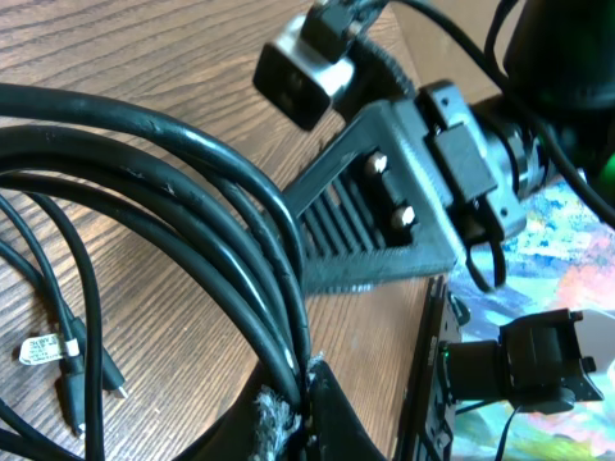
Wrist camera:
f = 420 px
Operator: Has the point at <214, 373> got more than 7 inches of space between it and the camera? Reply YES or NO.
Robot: YES
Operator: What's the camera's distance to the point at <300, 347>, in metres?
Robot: Approximately 0.085 metres.
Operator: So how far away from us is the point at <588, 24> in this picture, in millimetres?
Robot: I'd say 161 millimetres.
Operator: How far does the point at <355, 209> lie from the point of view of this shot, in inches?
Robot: Close to 5.9 inches.
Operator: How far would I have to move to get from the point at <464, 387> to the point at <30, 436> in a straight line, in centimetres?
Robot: Looks like 39.7 centimetres.
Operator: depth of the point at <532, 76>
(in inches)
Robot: 7.2 inches or so.
